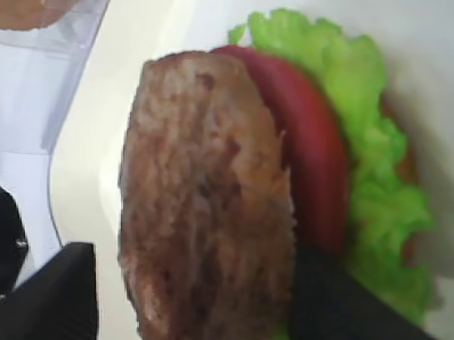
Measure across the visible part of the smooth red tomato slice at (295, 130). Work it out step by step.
Real size ≈ 5.2 cm
Endpoints: (259, 52), (345, 236)
Size in the image = sqrt((345 - 259)^2 + (236 - 52)^2) = 203 px
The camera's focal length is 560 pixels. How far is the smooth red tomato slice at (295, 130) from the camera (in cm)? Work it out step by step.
Depth = focal length * real size / size in the image = 560 * 5.2 / 203 = 14.3 cm
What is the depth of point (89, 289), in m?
0.110
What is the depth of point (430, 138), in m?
0.140
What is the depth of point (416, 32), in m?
0.143
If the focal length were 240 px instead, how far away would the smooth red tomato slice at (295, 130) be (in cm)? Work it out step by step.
Depth = focal length * real size / size in the image = 240 * 5.2 / 203 = 6.1 cm
